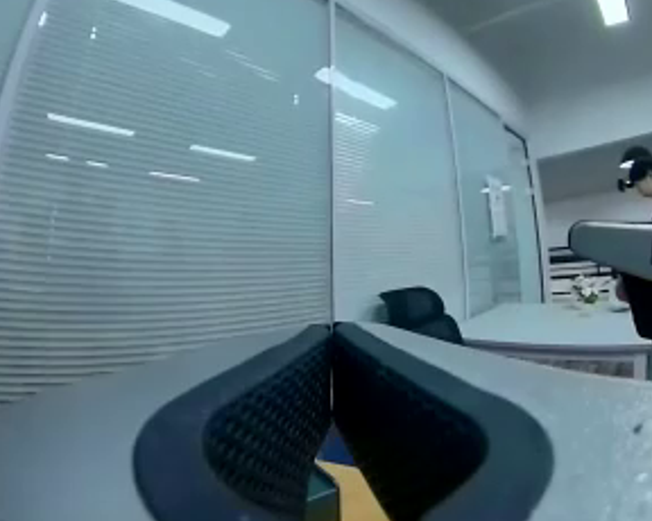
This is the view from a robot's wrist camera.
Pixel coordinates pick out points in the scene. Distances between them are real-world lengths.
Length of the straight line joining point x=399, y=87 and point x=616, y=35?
3.51 m

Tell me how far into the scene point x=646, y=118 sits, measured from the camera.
2.84 m

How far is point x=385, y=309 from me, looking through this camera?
1.59 m

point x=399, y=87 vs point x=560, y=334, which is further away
point x=399, y=87

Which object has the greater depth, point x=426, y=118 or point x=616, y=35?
point x=616, y=35

